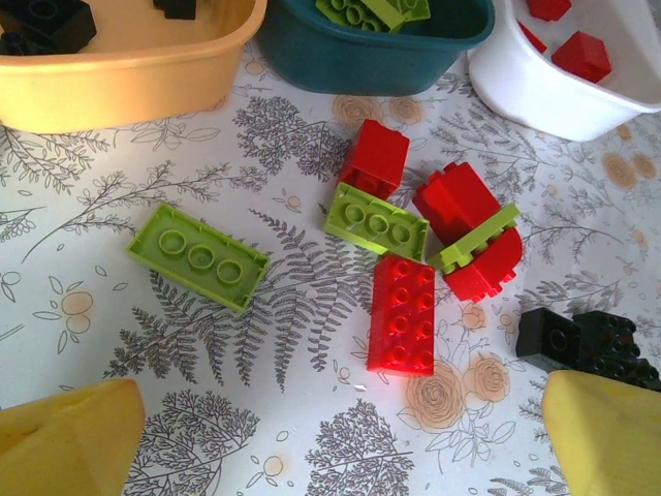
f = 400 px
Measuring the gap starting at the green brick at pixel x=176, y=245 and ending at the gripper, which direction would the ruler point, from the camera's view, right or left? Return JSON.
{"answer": "right"}
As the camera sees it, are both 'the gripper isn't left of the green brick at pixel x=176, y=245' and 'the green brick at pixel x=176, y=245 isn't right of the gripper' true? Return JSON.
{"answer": "yes"}
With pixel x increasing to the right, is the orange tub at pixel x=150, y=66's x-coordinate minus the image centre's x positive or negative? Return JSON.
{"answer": "negative"}
